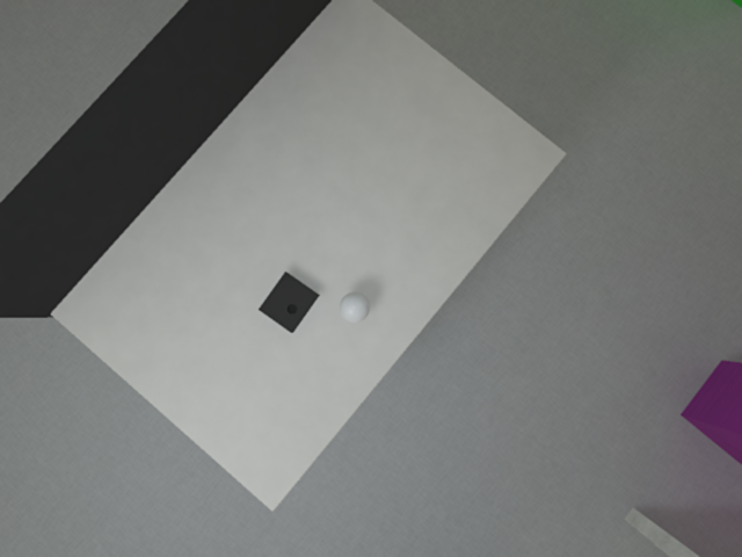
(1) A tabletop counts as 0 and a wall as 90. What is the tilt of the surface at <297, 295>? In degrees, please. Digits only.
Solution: 0
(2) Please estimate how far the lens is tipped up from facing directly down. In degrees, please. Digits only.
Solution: 5
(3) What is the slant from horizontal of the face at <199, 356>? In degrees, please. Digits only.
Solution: 0
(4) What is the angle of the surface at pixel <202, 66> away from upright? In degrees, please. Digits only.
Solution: 0
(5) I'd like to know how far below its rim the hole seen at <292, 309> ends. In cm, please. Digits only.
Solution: 1.5
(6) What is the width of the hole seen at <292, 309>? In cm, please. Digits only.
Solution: 2.3
